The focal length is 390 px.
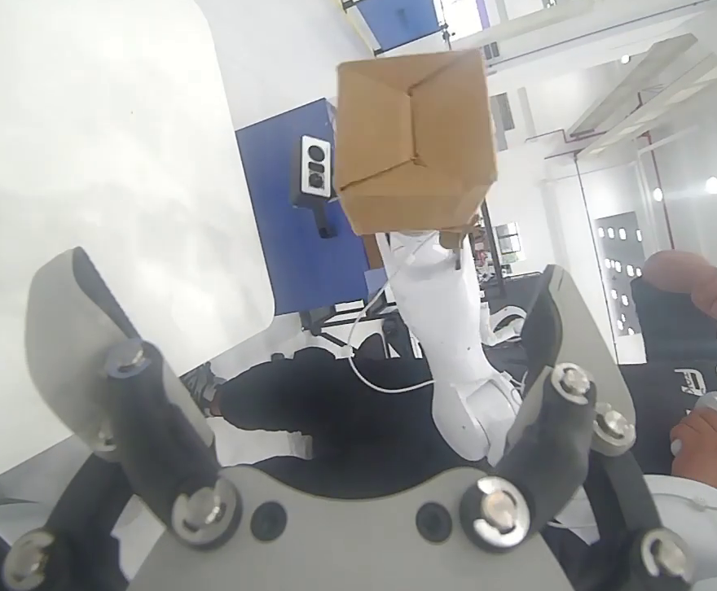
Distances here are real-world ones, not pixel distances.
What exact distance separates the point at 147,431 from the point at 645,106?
769.5 cm

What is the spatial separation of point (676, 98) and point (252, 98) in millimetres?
6497

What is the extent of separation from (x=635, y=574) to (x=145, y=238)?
517 millimetres

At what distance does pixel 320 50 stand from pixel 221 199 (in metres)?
3.360

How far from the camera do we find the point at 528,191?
267.25 inches

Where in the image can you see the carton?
(414, 140)

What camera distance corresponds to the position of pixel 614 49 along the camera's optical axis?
4.765m

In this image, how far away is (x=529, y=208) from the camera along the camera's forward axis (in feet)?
22.326

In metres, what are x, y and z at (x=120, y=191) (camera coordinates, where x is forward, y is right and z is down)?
(0.439, -0.281, -0.121)

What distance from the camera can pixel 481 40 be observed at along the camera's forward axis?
5220 millimetres

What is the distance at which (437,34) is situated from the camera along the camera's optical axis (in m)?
4.978

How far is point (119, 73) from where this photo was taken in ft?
1.494

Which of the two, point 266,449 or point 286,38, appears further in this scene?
point 286,38

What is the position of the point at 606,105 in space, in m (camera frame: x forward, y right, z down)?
(6.275, 4.285, -3.250)

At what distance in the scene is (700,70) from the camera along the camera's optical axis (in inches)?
181.34

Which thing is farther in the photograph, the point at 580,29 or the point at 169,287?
the point at 580,29

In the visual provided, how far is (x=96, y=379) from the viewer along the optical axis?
0.078 m

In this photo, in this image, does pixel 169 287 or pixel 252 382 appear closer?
pixel 169 287
